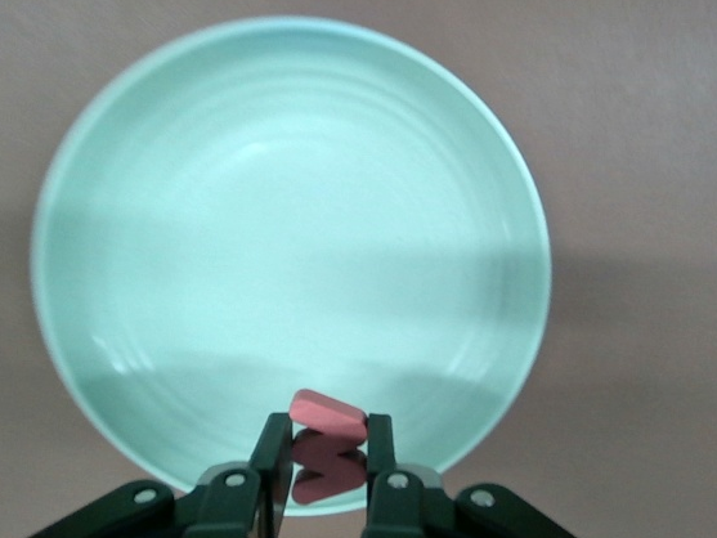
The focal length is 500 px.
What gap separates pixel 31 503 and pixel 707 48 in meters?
0.36

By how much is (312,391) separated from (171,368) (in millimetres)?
90

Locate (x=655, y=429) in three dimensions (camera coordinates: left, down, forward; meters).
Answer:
(-0.146, 0.079, 0.241)

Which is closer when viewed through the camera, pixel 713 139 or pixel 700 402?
pixel 713 139

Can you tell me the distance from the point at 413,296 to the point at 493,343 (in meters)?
0.04

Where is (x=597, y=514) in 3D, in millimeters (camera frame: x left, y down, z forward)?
(-121, 124, 249)

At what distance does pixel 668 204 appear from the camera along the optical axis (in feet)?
0.72

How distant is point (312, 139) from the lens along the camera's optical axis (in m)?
0.20

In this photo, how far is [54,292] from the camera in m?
0.19

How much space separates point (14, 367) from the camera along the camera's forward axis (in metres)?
0.22

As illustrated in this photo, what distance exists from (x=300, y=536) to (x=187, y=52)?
0.22 meters

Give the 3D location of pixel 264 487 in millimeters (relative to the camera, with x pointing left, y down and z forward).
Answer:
(23, 54, 124)

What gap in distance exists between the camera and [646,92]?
208 millimetres

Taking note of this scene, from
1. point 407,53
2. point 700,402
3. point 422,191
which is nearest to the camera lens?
point 407,53

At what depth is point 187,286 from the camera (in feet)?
0.69

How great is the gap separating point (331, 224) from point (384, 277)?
3.2cm

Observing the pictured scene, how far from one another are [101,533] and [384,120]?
159 millimetres

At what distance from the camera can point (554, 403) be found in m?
0.24

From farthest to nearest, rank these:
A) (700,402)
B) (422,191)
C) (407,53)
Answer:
1. (700,402)
2. (422,191)
3. (407,53)

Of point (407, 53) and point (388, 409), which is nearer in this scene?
point (407, 53)

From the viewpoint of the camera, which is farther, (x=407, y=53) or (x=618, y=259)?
(x=618, y=259)

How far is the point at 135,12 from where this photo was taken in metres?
0.19

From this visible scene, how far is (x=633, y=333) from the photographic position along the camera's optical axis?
0.23 m
